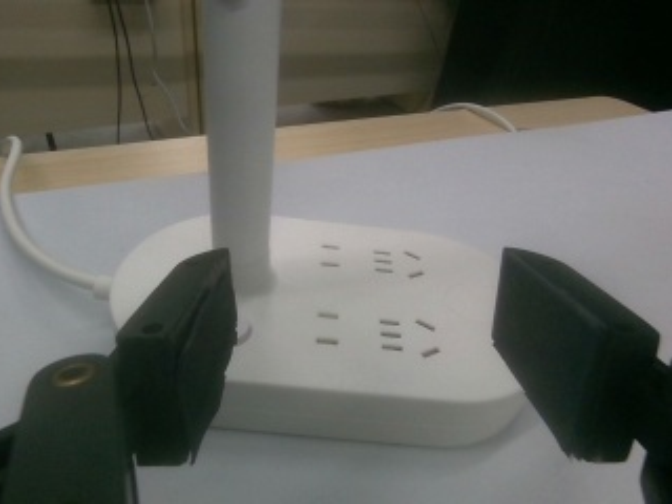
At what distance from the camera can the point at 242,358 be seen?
6.17 inches

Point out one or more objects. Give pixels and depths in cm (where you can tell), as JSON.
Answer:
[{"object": "round white post", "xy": [238, 137], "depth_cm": 14.1}, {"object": "white cord", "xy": [24, 242]}]

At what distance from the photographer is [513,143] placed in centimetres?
41.2

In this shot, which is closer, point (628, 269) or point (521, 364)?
point (521, 364)

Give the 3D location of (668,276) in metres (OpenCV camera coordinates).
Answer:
(0.201, 0.015, 0.280)

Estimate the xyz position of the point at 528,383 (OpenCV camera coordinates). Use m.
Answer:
(0.038, 0.026, 0.090)

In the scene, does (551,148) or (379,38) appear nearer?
(551,148)

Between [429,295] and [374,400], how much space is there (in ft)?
0.189

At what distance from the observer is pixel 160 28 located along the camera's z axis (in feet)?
3.899

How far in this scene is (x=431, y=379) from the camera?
16.0cm

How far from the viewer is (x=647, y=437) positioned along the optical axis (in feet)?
0.220

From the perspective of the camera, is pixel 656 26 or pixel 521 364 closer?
pixel 521 364

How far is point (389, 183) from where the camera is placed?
0.326 m

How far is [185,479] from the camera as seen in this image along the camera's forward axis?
15.1 centimetres

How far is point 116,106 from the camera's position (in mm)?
1235

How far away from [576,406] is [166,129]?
142.5cm

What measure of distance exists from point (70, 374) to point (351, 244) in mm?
157

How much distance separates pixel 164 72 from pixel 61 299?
1218 mm
